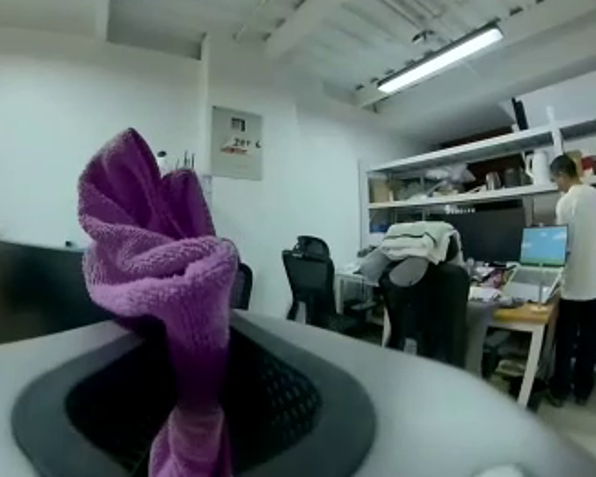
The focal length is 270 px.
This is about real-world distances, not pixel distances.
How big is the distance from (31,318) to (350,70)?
10.634 ft

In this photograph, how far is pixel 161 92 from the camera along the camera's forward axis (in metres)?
1.748

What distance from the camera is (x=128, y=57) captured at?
1.550m

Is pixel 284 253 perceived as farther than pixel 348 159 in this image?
No

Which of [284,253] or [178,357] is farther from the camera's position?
[284,253]

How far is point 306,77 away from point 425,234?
2291 millimetres

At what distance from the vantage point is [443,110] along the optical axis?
2.880 metres

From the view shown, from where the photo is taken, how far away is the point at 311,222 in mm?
2685

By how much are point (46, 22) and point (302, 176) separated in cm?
252.4

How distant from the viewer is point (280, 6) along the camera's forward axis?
5.411ft

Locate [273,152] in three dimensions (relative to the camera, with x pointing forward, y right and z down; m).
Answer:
(2.191, -0.182, -0.695)

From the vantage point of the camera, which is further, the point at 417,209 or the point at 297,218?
the point at 417,209

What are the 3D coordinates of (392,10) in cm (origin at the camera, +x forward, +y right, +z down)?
(176.6, 86.7, -169.6)

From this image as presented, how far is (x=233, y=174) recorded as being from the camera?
196.8cm

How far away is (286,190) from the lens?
2288 millimetres

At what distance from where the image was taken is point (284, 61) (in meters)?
2.258

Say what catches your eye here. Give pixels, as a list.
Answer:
- cloth [159, 249]

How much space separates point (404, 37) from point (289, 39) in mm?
1110
